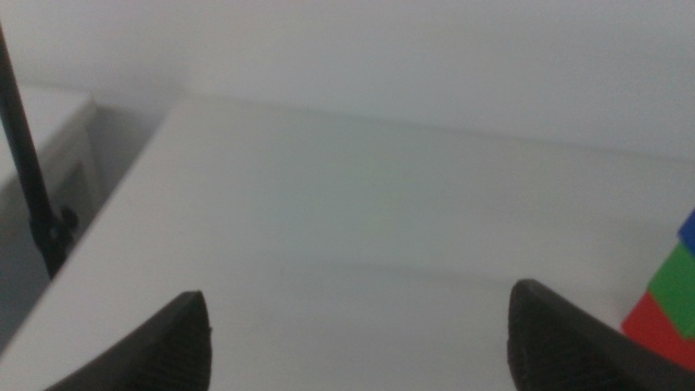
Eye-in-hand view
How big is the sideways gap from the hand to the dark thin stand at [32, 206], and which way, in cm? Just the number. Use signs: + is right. -28.8
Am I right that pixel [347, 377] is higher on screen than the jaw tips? no
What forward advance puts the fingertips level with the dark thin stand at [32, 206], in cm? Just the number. 31.3
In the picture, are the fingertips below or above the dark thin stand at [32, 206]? below
